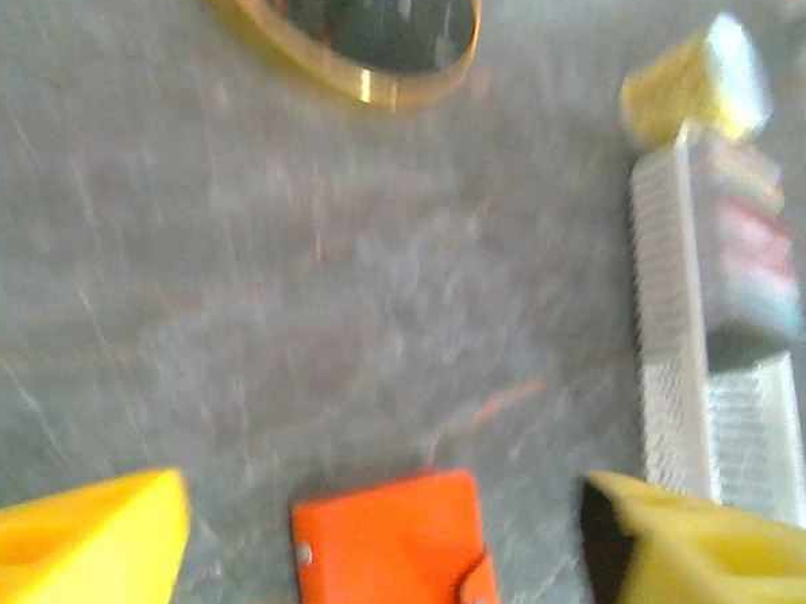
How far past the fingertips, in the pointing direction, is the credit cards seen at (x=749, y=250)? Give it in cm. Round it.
22 centimetres

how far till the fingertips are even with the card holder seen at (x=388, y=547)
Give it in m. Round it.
0.06 metres

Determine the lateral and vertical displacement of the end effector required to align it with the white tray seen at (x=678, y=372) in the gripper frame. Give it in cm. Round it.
Right by 17 centimetres, down by 9 centimetres

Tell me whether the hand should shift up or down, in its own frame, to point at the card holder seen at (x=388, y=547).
Down

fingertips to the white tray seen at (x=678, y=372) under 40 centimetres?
Yes

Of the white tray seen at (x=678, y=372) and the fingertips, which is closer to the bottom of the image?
The fingertips

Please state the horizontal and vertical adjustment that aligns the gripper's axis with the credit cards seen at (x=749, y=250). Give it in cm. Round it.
Right by 22 centimetres, down by 3 centimetres

